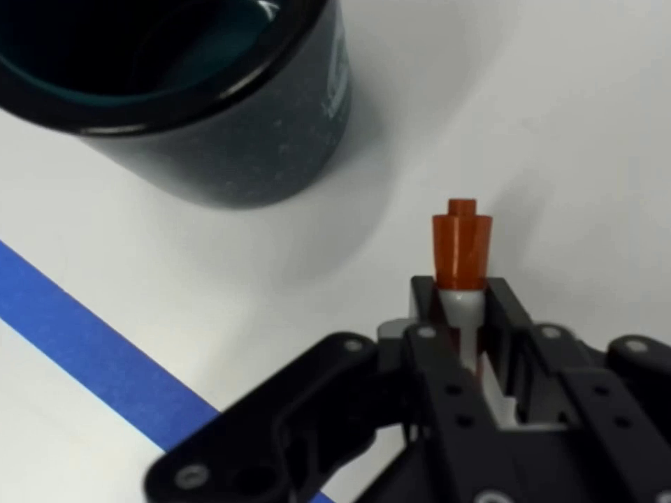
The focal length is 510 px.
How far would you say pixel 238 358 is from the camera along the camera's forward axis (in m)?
0.20

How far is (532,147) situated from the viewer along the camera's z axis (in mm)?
201

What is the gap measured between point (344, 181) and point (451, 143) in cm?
4.5

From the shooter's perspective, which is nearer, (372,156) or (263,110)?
(263,110)

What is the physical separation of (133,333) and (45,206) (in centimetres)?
6.5

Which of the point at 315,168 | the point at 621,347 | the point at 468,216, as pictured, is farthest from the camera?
the point at 315,168

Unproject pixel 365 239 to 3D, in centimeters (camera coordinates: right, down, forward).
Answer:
(1.2, -0.5, 20.2)

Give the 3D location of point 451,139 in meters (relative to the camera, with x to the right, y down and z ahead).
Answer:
(0.047, -0.045, 0.205)

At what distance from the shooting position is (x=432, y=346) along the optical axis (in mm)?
120

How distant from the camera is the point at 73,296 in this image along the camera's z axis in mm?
210

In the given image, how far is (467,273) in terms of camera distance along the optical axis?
0.510 feet

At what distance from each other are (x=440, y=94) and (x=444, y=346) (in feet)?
0.41

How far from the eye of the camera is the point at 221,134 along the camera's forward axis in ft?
0.42

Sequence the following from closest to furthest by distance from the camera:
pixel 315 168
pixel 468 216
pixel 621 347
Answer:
pixel 621 347 < pixel 468 216 < pixel 315 168

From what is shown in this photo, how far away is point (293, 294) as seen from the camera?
0.20 m

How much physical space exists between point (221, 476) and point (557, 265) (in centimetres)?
15.5

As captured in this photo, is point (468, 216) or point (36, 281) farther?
point (36, 281)

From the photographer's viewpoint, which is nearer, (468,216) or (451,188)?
(468,216)

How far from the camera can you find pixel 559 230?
19.6cm

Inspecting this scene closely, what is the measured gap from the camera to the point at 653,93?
199mm

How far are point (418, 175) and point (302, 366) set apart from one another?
115 mm

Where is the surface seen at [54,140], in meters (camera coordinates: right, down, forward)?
(-0.117, -0.047, 0.221)

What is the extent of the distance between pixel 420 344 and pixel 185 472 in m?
0.06
